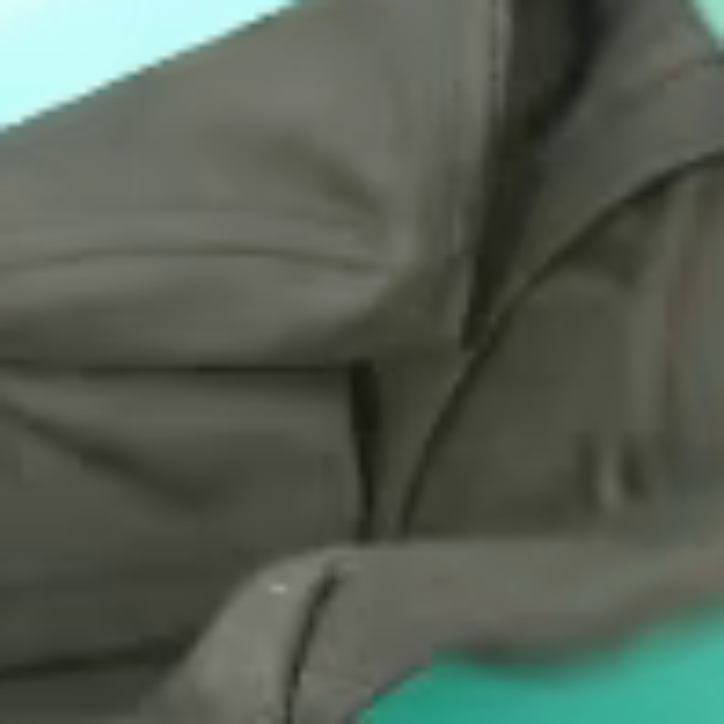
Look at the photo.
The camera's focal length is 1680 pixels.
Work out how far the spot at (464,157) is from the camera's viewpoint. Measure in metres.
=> I'd estimate 0.359 metres.
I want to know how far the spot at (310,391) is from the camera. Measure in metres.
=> Roughly 0.362 metres from the viewpoint.
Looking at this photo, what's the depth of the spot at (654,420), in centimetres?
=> Depth: 34.4 centimetres.
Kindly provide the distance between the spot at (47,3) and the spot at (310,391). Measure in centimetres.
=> Just about 12.5 centimetres.
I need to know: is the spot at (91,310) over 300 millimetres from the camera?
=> Yes
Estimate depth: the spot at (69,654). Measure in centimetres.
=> The camera is 36.4 centimetres from the spot at (69,654).
